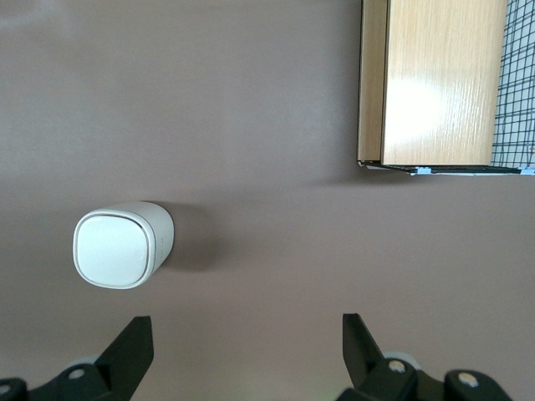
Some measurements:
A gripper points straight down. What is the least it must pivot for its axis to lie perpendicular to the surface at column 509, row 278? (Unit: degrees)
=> 0 deg
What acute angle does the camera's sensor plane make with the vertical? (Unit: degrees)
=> 81 deg
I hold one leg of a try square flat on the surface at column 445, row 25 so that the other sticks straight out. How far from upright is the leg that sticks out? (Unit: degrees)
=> 2 deg
